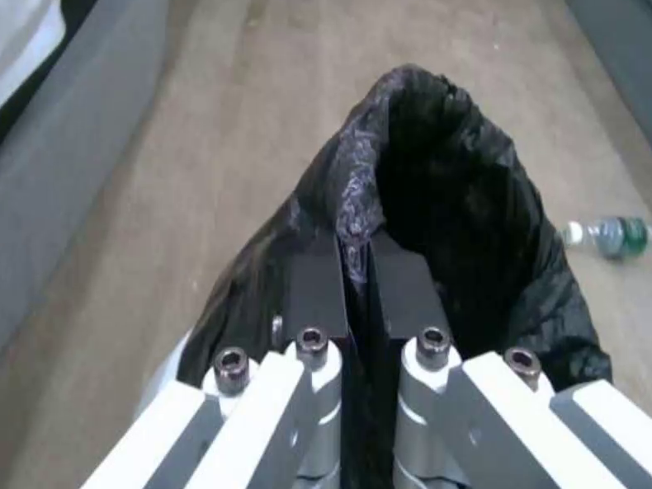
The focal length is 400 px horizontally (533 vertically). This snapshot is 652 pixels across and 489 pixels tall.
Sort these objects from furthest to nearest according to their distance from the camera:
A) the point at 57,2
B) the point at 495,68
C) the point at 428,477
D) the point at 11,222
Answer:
the point at 495,68
the point at 11,222
the point at 57,2
the point at 428,477

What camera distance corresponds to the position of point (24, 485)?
0.416 metres

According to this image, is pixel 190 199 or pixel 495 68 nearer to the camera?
pixel 190 199

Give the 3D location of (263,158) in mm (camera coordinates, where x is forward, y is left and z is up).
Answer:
(751, 116, 120)

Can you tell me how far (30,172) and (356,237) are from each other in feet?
1.515

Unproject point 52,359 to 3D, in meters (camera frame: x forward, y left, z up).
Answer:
(0.486, 0.336, -0.106)

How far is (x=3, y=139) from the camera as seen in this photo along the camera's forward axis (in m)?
0.397

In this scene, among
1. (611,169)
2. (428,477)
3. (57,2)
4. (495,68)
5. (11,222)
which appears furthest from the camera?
(495,68)

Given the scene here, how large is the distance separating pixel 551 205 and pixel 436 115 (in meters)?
0.800

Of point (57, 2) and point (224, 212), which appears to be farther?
point (224, 212)

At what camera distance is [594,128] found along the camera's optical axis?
3.583 ft

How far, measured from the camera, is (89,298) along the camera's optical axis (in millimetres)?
537

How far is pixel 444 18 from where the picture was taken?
4.096ft

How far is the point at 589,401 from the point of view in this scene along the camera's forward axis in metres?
0.076

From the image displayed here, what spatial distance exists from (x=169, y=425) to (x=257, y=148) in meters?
0.717

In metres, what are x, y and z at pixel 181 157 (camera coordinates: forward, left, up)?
(0.708, 0.256, 0.116)

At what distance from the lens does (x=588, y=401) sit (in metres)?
0.076

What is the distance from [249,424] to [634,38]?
5.022 ft

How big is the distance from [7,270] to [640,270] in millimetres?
1060

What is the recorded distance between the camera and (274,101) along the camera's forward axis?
0.847 metres

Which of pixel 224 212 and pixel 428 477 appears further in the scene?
pixel 224 212

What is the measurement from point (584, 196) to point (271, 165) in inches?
27.63

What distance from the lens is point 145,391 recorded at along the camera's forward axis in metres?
0.493
